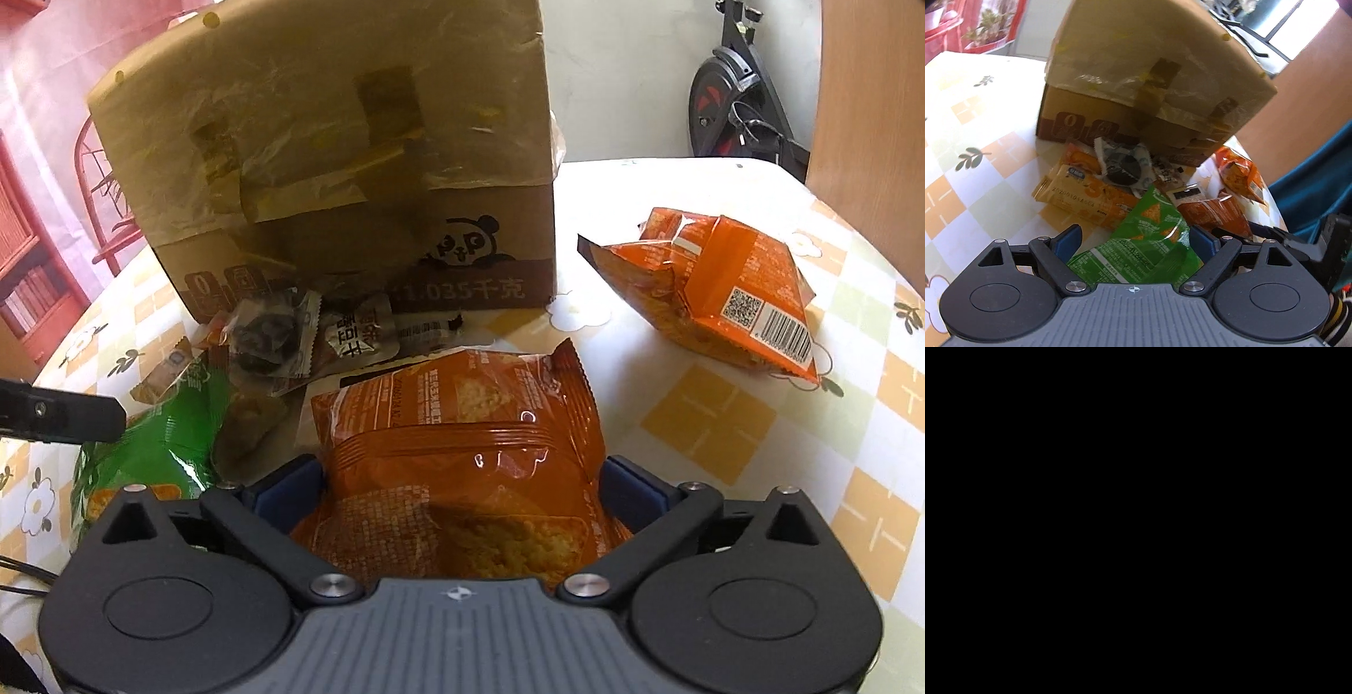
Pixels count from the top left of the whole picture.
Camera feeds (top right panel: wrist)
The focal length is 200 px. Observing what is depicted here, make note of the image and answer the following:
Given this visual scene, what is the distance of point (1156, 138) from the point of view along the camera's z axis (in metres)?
0.253

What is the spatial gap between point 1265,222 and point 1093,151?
1.354 ft

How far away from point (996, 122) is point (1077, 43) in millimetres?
149

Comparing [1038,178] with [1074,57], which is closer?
[1074,57]

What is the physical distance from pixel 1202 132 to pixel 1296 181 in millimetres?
448

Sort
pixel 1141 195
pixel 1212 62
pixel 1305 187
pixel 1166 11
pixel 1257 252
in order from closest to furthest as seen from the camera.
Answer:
pixel 1257 252 → pixel 1166 11 → pixel 1212 62 → pixel 1141 195 → pixel 1305 187

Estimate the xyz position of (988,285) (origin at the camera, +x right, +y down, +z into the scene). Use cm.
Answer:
(-5.1, 3.8, 4.8)

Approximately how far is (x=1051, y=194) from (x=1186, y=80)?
0.575 feet

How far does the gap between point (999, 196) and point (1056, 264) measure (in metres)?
0.135

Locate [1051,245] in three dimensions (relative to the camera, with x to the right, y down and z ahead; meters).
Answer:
(-0.044, 0.035, 0.093)

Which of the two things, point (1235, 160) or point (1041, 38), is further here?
point (1041, 38)

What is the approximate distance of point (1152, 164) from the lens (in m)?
0.256

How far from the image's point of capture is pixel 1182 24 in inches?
5.14

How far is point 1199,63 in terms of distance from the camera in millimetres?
167

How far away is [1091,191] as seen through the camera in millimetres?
187

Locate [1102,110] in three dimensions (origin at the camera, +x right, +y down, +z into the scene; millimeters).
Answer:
(-35, -73, 201)

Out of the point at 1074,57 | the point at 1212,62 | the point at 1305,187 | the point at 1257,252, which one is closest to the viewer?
the point at 1257,252

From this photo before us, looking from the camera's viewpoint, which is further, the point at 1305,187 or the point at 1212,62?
the point at 1305,187

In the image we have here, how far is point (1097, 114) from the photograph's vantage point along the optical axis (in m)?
0.204

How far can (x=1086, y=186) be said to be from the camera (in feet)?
0.615

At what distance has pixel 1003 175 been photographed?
17.2 centimetres

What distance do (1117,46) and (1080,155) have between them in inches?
4.92

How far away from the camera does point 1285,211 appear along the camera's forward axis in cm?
49.3
